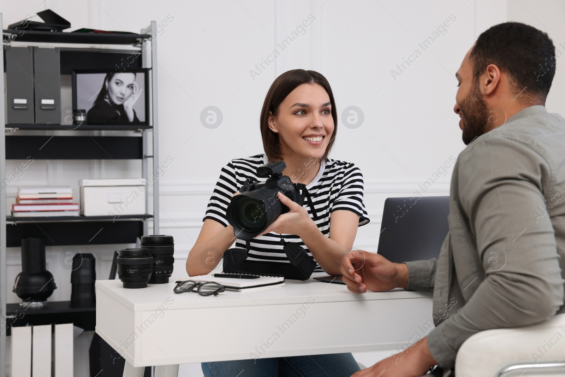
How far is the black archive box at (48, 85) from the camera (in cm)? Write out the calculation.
Edges: (46, 47), (48, 124)
Physical size ≈ 35.4 cm
Size in pixels = √((48 − 46)² + (124 − 47)²) = 77 px
Focal length ≈ 530 px
Depth = focal length × physical size / size in pixels = 530 × 35.4 / 77 = 243.7 cm
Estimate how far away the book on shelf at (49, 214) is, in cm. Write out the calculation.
Edges: (11, 214), (79, 213)
Physical size ≈ 31.3 cm
Size in pixels = √((79 − 11)² + (214 − 213)²) = 68 px
Depth = focal length × physical size / size in pixels = 530 × 31.3 / 68 = 244.0 cm
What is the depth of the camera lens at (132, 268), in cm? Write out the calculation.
Edges: (135, 248), (135, 288)
Physical size ≈ 8.9 cm
Size in pixels = 288 − 248 = 40 px
Depth = focal length × physical size / size in pixels = 530 × 8.9 / 40 = 117.9 cm
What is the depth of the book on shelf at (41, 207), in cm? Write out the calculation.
Edges: (12, 208), (78, 206)
Physical size ≈ 31.0 cm
Size in pixels = √((78 − 12)² + (208 − 206)²) = 66 px
Depth = focal length × physical size / size in pixels = 530 × 31.0 / 66 = 248.9 cm
